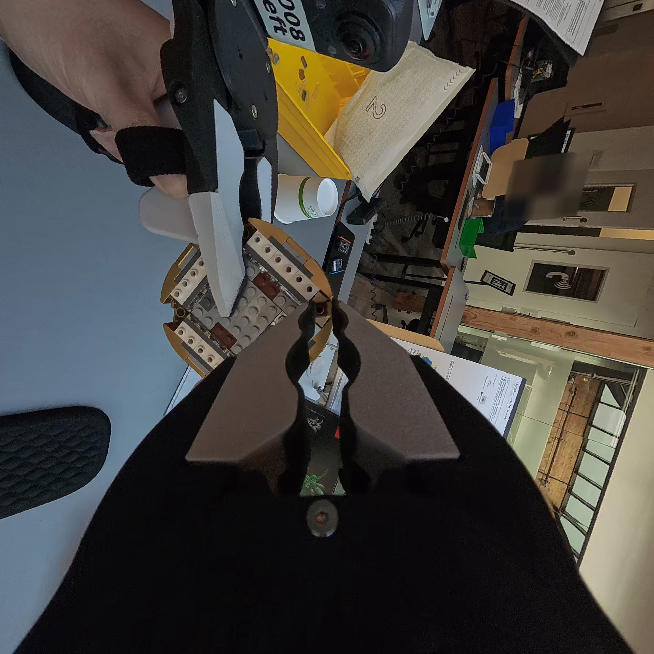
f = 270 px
Q1. Who's closer to the camera, the spot at column 308, row 53 or the spot at column 550, row 255?
A1. spot at column 308, row 53

Q2. Which has more distance from the camera: the spot at column 286, row 25 or the spot at column 44, row 533?
A2. spot at column 44, row 533

Q3. what is distance of the spot at column 403, row 409 to the camera
[centimetres] Just the number.
A3. 7.6

Q4. Based on this photo, what's the distance between the spot at column 308, row 53 and the spot at column 44, row 533 (centimetres)? Just the number.
A4. 90.2

Q5. The spot at column 403, row 409 from the spot at column 286, row 25, distance (centimetres)? Just the number.
A5. 20.4

Q6. Estimate the distance that separates the spot at column 550, row 255 and the spot at column 157, row 208. [centimetres] Just the number.
A6. 514.7

